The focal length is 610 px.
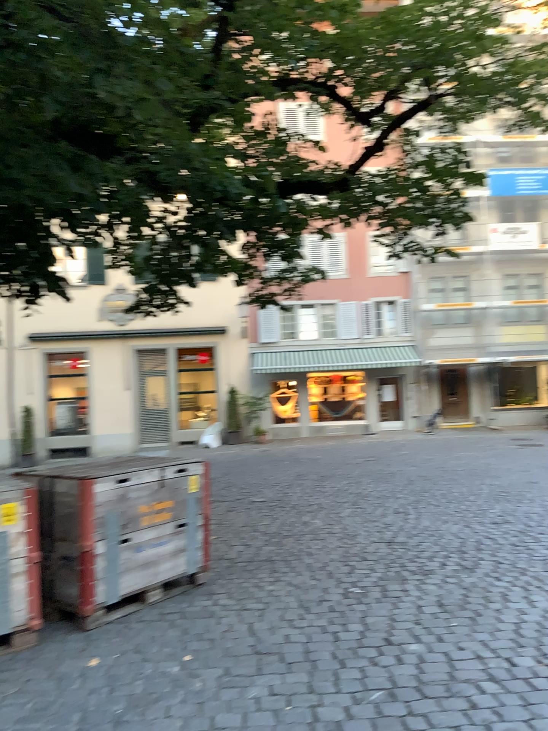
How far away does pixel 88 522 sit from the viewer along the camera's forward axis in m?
3.93

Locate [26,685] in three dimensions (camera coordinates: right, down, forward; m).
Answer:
(-1.24, 1.65, 3.07)

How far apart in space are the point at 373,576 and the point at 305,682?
1663 mm

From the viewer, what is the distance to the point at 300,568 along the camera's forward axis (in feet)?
15.8

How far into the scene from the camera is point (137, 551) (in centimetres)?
417

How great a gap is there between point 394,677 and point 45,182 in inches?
149

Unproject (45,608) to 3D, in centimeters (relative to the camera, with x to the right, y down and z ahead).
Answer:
(-150, 166, 403)

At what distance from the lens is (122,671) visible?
3.19 meters

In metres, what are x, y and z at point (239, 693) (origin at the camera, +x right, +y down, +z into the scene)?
(-0.16, 1.61, 2.92)

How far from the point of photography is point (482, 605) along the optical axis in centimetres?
396

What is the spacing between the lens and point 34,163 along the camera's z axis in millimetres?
4000

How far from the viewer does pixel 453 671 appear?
10.2 feet

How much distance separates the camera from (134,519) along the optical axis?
415 cm

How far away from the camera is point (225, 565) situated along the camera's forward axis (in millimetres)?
4941
